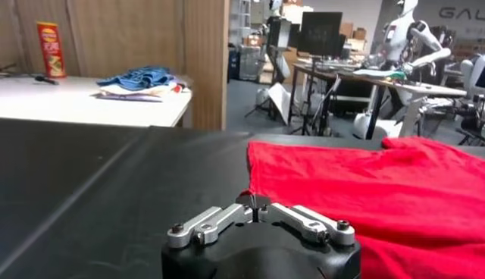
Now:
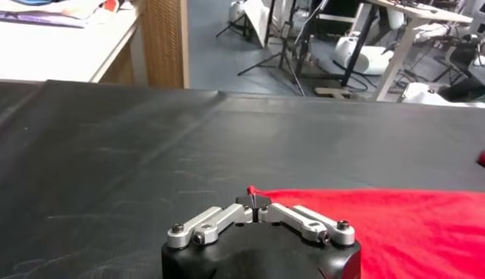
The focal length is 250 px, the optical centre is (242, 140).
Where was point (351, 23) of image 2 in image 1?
[367, 103]
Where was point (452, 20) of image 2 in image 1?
[447, 93]
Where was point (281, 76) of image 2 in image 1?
hidden
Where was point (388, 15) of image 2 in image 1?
[398, 94]
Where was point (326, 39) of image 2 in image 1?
[345, 116]
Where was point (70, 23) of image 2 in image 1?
[155, 99]
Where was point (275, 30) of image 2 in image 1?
[297, 110]
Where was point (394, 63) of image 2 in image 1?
[405, 131]
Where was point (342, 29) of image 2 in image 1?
[360, 107]
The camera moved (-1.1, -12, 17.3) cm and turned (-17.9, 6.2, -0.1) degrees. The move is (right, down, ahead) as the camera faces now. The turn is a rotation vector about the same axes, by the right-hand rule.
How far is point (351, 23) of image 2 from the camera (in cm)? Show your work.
Match in image 1: (367, 103)
Lens distortion: small
Corrected for the turn = (367, 103) rotated by (17.9, -6.2, 0.1) degrees = (345, 21)
Shift in x = 345 - 351 = -6 px, too small to triangulate
Depth by eye ~ 345.6 cm
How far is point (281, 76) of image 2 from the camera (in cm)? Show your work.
Match in image 1: hidden, so can't triangulate
Depth by eye ~ 230.2 cm
